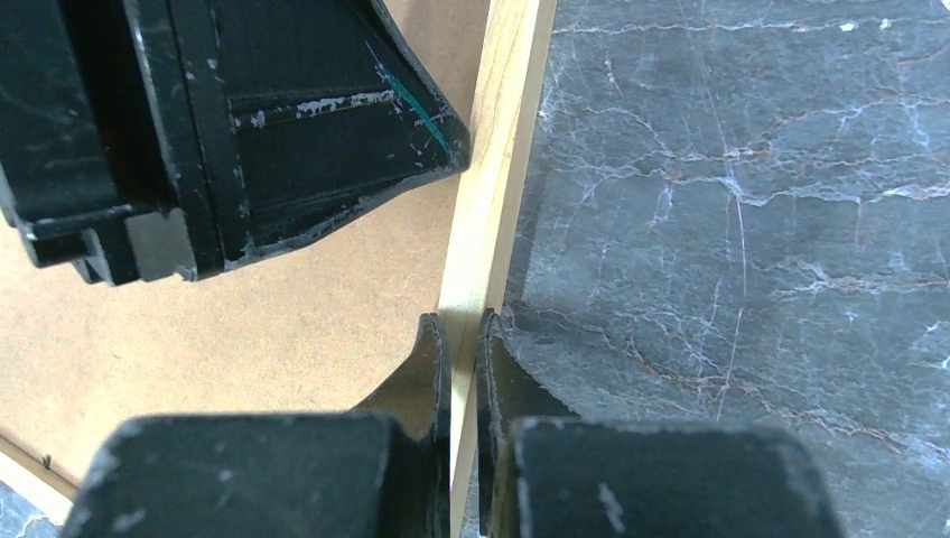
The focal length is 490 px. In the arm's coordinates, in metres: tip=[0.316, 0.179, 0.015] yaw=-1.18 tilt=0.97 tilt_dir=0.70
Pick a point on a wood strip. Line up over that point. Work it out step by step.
Wood strip: pixel (515, 45)
Going straight down, the gripper lands at: (479, 322)
Gap right in the picture ≈ 0.020 m
Gap up in the picture ≈ 0.079 m
Picture right, in the arm's axes = (cos(yaw), sin(yaw)) = (cos(-1.18), sin(-1.18)) = (0.381, -0.925)
Picture up, in the arm's axes = (-sin(yaw), cos(yaw)) = (0.925, 0.381)
Move = gap right × picture right + gap up × picture up = 0.020 × (0.381, -0.925) + 0.079 × (0.925, 0.381) = (0.081, 0.012) m
New position = tip + move = (0.316, 0.179) + (0.081, 0.012) = (0.397, 0.191) m
Distance to move = √(0.081² + 0.012²) = 0.082 m
Lined up to begin with (within 0.02 m)? 0.082 ≥ 0.02, so no
